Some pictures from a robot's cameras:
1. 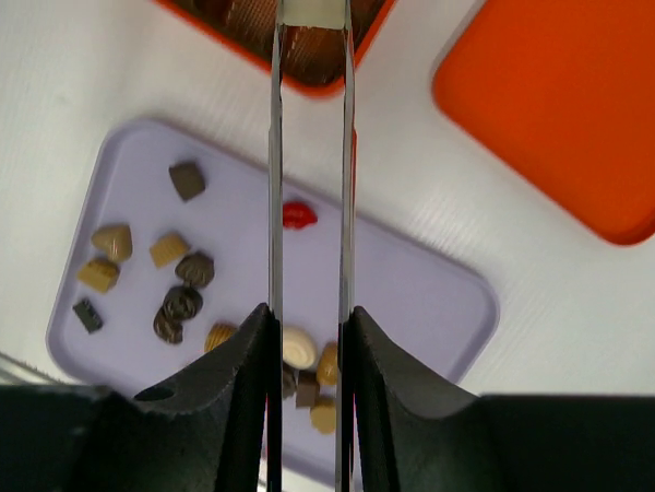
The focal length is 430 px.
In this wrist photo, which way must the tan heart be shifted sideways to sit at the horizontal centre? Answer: right
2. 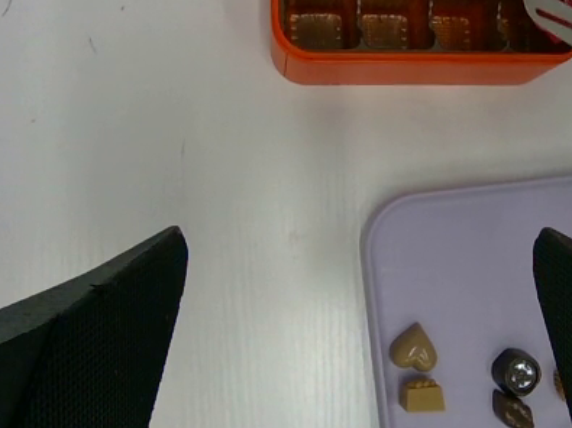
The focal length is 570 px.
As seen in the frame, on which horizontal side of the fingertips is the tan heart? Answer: right
